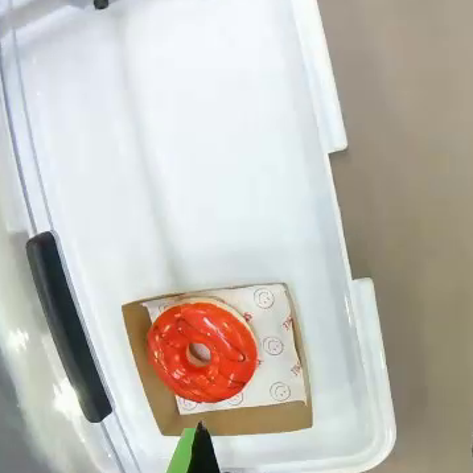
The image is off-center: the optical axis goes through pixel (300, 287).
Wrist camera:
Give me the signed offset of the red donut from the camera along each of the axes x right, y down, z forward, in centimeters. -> (-7.8, 2.7, 36.9)
